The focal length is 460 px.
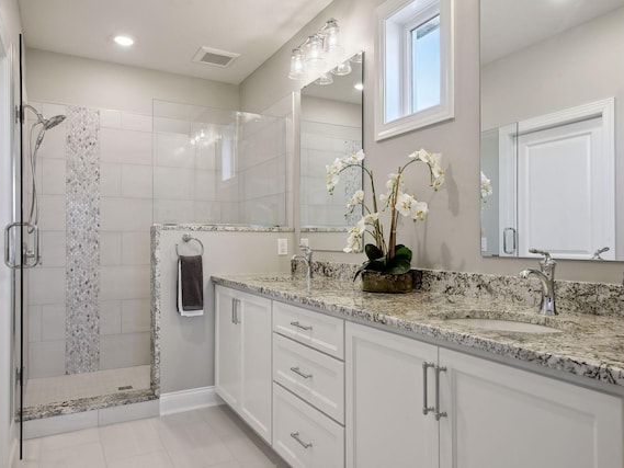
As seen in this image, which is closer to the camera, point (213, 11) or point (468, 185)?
point (468, 185)

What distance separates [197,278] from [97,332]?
4.56 ft

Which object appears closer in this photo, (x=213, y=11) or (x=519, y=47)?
(x=519, y=47)

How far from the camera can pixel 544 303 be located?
4.76 ft

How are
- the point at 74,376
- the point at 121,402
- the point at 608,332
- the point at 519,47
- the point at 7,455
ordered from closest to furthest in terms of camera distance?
the point at 608,332
the point at 519,47
the point at 7,455
the point at 121,402
the point at 74,376

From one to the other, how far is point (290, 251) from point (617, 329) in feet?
7.48

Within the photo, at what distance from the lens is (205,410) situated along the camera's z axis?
2898mm

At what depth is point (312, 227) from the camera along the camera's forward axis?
10.0ft

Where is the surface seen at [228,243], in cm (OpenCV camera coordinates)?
(-55, 7, 302)

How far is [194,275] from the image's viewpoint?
9.29ft

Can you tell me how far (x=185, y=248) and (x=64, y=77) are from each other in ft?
6.22

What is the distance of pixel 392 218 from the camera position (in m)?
2.08

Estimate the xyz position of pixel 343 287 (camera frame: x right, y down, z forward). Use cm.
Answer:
(16, 27, 231)

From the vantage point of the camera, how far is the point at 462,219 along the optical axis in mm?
1903

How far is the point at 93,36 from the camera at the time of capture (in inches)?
130

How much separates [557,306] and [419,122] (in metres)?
1.03

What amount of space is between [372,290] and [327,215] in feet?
3.12

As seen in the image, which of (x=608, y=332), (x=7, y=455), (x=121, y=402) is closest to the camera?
(x=608, y=332)

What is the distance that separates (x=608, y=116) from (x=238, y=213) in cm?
230

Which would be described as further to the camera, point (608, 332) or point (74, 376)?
point (74, 376)

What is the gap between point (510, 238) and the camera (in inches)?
66.9

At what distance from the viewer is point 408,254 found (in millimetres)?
2009

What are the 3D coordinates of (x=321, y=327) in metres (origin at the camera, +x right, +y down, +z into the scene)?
(0.04, 0.36, 1.75)
